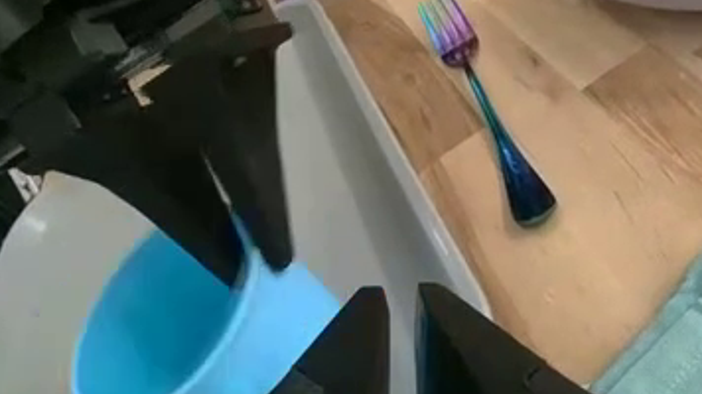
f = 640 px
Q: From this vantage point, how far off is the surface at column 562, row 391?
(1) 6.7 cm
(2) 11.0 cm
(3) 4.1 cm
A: (1) 6.7 cm
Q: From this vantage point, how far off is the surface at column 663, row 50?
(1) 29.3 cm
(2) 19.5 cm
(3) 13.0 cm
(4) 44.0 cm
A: (1) 29.3 cm
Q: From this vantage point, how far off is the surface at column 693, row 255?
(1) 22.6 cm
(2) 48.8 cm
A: (1) 22.6 cm
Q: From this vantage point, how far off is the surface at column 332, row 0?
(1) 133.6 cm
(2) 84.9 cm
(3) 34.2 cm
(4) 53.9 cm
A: (4) 53.9 cm
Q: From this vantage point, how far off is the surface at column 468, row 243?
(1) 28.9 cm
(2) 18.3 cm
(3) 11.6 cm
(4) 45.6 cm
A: (1) 28.9 cm
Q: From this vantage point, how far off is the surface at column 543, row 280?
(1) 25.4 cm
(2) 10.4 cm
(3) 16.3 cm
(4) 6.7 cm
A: (1) 25.4 cm
